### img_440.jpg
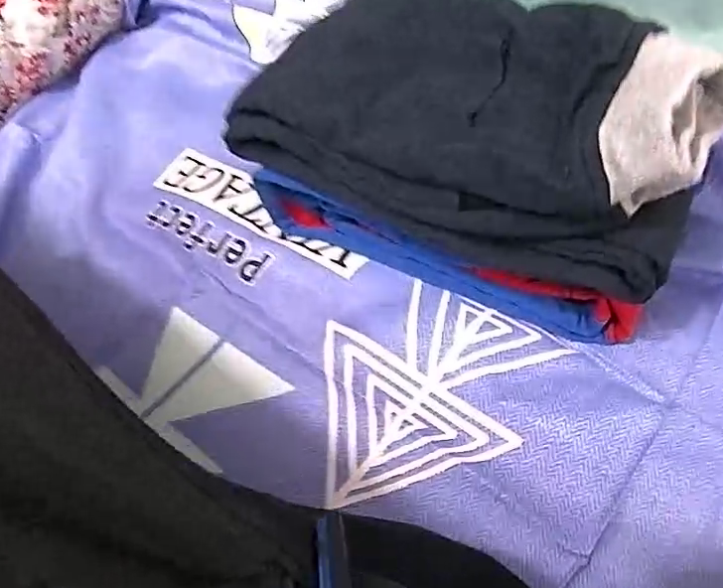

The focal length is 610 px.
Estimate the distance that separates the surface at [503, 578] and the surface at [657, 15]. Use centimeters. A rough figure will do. 37
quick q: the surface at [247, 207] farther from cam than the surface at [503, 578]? Yes.
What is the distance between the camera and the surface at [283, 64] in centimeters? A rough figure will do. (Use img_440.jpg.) 30
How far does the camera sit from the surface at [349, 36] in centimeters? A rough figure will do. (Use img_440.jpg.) 31
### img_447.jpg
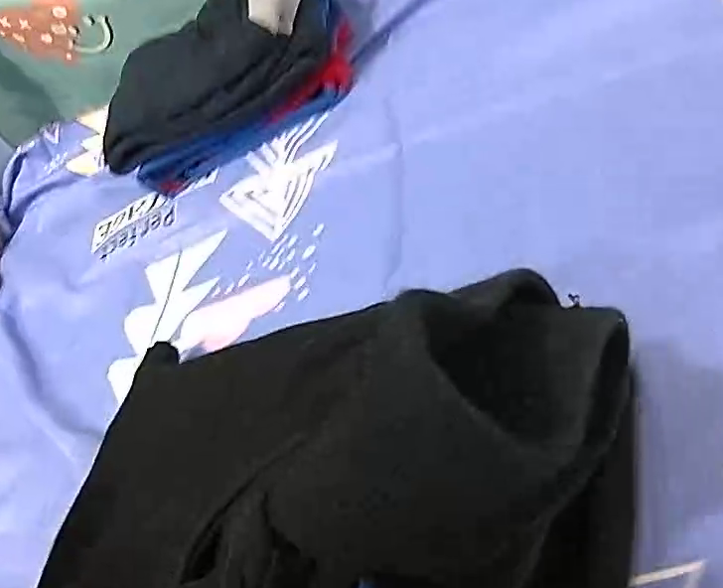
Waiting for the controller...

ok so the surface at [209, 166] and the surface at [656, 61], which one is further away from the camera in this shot surface at [209, 166]
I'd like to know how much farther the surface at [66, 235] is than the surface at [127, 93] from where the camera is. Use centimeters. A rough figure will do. 12
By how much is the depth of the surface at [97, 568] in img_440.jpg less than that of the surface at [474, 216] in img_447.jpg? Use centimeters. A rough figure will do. 12
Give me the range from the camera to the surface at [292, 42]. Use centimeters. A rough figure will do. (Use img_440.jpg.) 31
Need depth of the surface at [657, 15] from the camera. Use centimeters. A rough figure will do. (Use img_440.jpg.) 36
